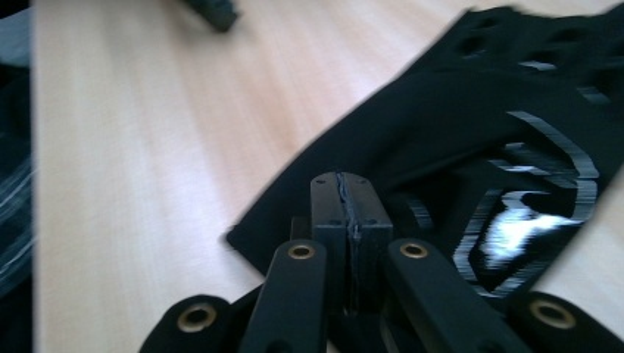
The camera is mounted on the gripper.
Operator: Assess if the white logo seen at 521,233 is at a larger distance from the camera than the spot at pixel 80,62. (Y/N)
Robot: N
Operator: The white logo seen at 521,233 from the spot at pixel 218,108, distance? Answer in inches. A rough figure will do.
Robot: Looks like 6 inches.
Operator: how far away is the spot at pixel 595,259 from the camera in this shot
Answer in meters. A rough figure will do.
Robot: The depth is 0.12 meters.
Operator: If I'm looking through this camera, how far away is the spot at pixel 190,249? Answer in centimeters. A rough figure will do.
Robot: The camera is 13 centimeters from the spot at pixel 190,249.
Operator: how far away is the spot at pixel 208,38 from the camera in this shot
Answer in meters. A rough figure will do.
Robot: Its depth is about 0.19 meters.
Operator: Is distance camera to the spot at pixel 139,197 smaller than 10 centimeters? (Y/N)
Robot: N
